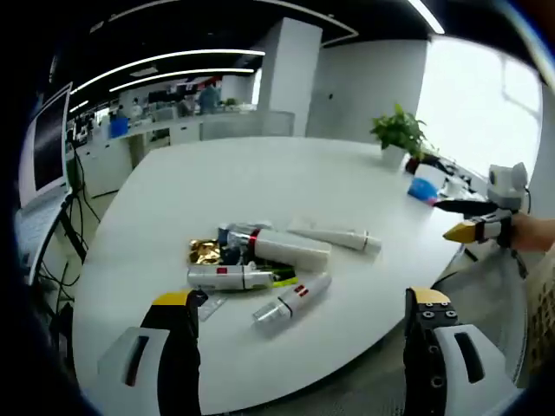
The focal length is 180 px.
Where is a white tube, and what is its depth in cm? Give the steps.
Position in the image: (359, 240)
Opposite edges: (289, 226), (381, 243)
Apparent span = √((381 - 289)² + (243 - 226)²) = 94 px
Real span ≈ 18.7 cm
Depth = focal length · real span / apparent span = 180 · 18.7 / 94 = 35.8 cm
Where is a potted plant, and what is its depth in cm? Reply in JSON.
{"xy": [400, 134], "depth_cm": 80.9}
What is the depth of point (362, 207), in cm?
48.3
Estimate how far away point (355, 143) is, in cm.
134.5
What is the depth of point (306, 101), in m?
2.569
